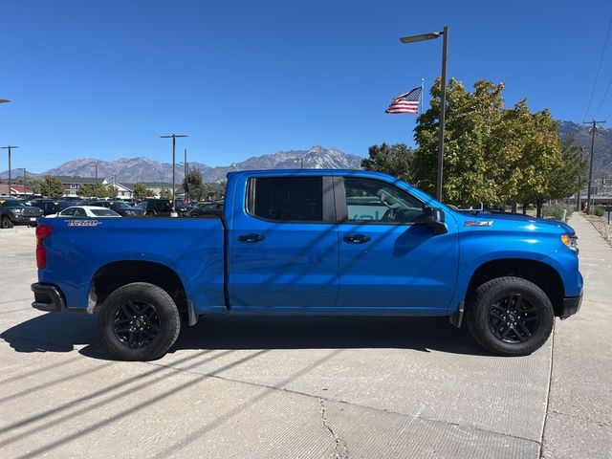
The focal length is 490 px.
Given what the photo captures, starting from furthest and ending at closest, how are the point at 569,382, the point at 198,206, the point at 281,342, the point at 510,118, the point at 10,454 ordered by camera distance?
1. the point at 198,206
2. the point at 510,118
3. the point at 281,342
4. the point at 569,382
5. the point at 10,454

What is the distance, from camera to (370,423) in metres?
3.60

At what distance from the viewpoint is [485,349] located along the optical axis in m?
5.09

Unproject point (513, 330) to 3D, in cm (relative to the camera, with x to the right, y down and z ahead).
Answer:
(210, 102, 497)

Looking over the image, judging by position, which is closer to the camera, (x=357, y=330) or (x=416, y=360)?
(x=416, y=360)

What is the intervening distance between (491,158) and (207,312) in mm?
17260

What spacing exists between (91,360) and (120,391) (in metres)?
1.03

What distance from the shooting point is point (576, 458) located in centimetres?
314

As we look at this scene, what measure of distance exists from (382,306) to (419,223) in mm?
895

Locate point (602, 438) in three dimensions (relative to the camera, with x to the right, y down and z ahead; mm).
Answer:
(2043, 1438, 3393)

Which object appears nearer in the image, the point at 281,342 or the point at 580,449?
the point at 580,449

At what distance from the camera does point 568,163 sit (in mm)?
35281

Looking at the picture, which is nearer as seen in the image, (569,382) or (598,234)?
(569,382)

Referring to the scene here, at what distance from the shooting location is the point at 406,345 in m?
5.43

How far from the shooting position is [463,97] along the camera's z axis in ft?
61.5

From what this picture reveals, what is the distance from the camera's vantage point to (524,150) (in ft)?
67.5

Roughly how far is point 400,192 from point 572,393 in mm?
2310

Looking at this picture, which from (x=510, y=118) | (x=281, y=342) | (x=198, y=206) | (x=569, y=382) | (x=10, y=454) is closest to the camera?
(x=10, y=454)

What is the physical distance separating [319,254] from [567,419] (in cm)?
241

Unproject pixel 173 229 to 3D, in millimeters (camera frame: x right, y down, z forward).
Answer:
(-1280, -5, 4766)

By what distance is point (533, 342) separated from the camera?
493cm

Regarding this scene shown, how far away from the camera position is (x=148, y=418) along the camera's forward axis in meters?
3.67

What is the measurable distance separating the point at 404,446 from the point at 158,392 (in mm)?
2100
